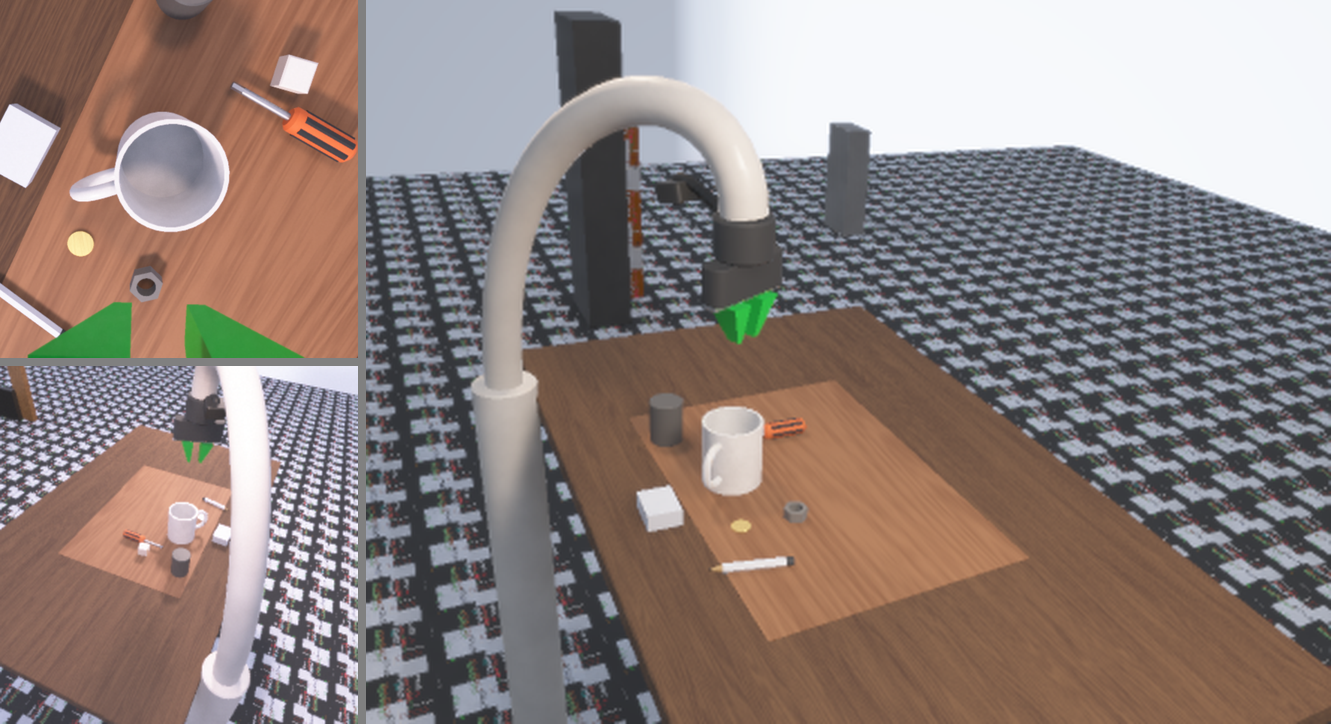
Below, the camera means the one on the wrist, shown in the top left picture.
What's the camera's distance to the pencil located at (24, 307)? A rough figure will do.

~14 inches.

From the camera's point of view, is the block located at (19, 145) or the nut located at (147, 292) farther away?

The nut.

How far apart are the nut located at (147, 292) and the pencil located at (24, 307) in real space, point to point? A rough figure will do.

~4 inches.

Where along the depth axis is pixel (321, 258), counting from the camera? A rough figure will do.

~16 inches.

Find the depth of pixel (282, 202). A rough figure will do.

~15 inches.

